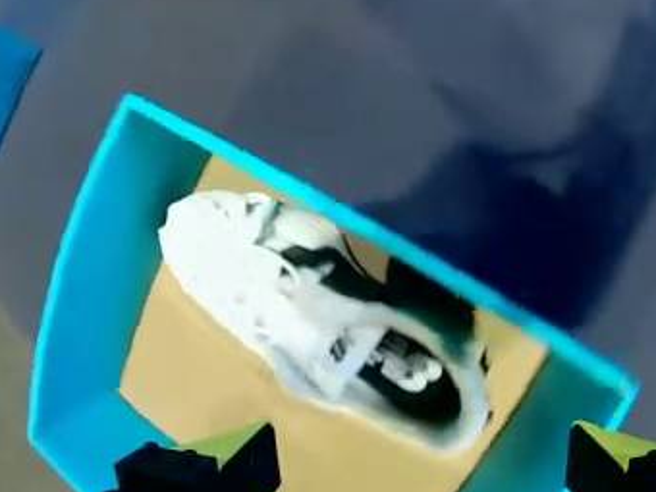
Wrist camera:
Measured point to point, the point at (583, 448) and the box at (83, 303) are 0.344 metres apart.
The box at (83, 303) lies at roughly 0.293 metres from the camera.
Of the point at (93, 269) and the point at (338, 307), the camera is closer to the point at (338, 307).
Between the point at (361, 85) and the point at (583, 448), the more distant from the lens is the point at (361, 85).
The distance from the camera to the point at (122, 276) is 0.335 metres.
